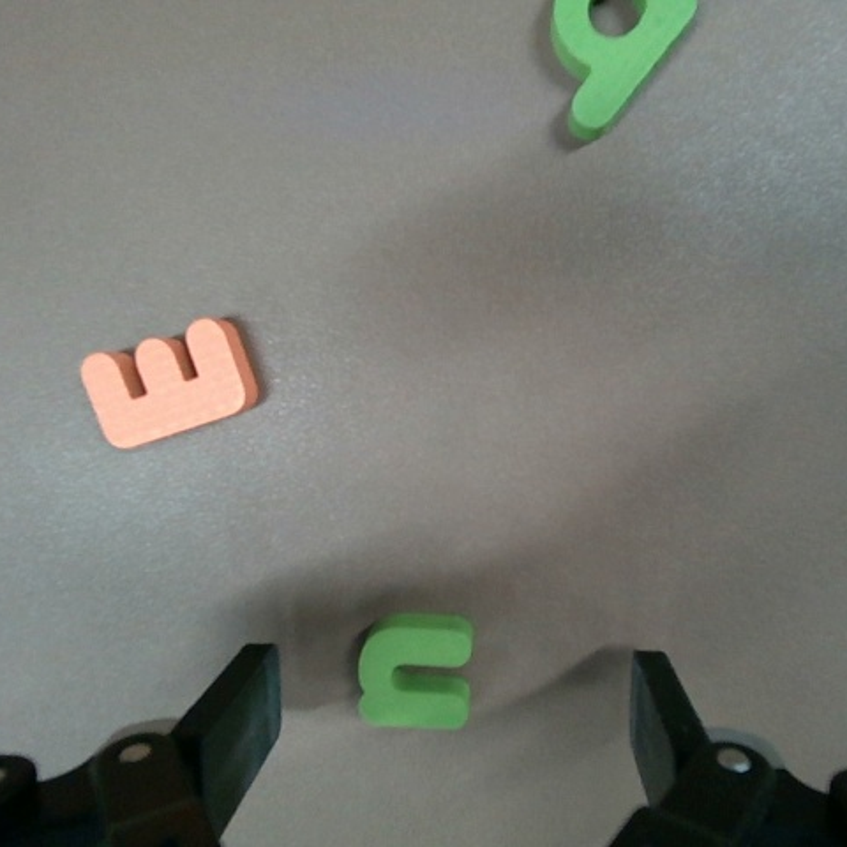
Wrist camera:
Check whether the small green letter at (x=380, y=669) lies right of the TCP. Nope.
